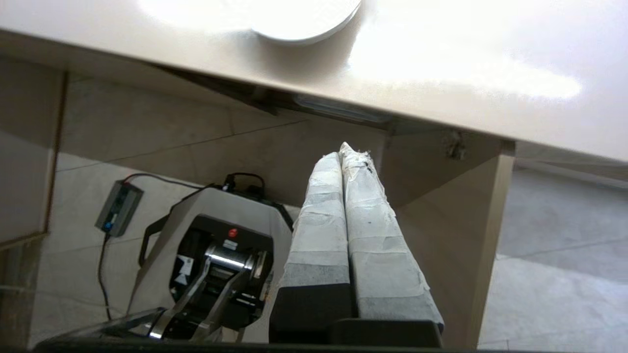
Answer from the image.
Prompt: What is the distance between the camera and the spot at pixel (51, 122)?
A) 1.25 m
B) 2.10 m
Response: A) 1.25 m

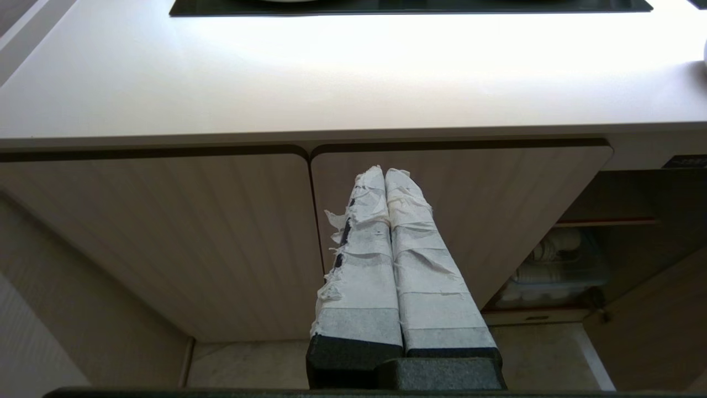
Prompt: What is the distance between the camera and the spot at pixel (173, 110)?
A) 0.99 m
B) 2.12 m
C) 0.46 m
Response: C) 0.46 m

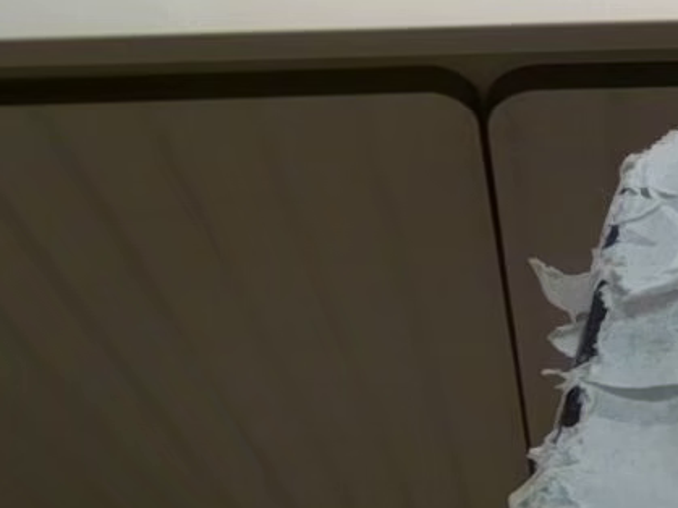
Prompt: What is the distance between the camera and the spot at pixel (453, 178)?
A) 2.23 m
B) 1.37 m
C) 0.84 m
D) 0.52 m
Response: D) 0.52 m

